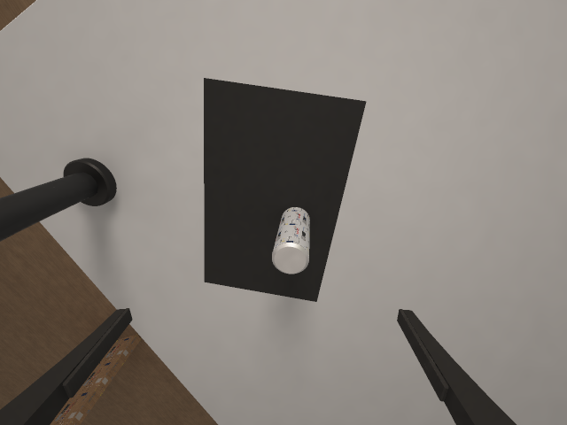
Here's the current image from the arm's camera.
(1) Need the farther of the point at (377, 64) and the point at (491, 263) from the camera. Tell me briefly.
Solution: The point at (491, 263) is the farther one.
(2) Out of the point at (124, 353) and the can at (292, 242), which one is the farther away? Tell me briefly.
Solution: I'd go with the point at (124, 353).
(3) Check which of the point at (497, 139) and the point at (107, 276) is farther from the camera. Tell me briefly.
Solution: My answer is the point at (107, 276).
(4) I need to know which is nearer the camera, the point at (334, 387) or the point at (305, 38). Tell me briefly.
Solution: Pretty sure it's the point at (305, 38).
